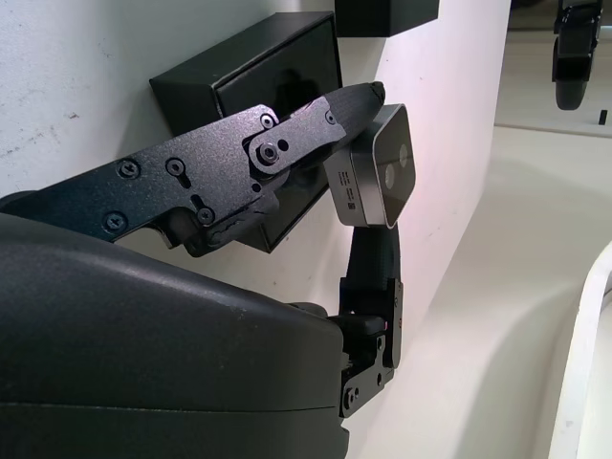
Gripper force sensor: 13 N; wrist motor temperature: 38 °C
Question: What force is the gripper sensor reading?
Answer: The gripper force sensor reads 13 N.

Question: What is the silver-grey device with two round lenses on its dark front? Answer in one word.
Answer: Camera

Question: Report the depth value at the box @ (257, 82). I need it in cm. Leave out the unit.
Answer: 15.1

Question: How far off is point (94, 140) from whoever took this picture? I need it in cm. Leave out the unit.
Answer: 14.2

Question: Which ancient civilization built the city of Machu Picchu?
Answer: Machu Picchu was built by the Inca civilization.

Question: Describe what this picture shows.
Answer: A black robot gripper is holding a small silver-grey device above a white surface, with black boxes nearby and part of another gripper at the upper right.

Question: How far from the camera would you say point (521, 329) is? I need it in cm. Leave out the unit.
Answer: 87.2

